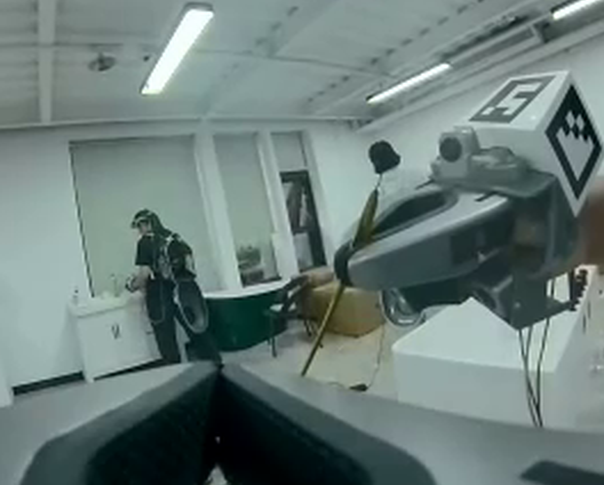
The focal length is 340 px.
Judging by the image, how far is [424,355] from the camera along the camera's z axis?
1.556 meters

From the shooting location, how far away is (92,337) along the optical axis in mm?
2726

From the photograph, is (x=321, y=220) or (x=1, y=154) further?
(x=321, y=220)

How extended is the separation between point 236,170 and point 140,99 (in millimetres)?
1638

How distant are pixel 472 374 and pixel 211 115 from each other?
3.810 metres

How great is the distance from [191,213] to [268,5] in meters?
2.569

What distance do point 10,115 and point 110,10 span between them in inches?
72.87

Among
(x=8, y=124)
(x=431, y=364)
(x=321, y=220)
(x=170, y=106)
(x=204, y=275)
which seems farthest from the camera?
(x=321, y=220)

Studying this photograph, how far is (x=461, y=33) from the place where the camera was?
3244 mm

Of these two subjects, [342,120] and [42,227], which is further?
[342,120]

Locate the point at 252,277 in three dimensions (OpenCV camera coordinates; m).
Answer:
(-0.650, 0.486, 4.637)

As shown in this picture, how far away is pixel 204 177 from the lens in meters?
4.175

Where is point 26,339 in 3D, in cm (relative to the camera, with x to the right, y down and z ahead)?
(-265.9, 106.0, 269.6)

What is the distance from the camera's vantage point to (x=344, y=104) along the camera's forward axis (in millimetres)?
4887

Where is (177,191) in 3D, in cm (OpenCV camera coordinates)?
(-150.4, -62.2, 396.5)

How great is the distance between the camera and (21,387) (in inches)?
103.39

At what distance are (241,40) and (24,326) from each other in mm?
3529

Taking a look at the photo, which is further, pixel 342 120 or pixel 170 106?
pixel 342 120

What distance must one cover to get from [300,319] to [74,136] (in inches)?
133.56

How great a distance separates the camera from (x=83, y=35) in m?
1.959

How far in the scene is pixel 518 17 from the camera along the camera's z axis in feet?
11.042

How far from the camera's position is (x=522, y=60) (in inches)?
157.03

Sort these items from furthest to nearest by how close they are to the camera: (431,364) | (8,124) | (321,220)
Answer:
1. (321,220)
2. (8,124)
3. (431,364)
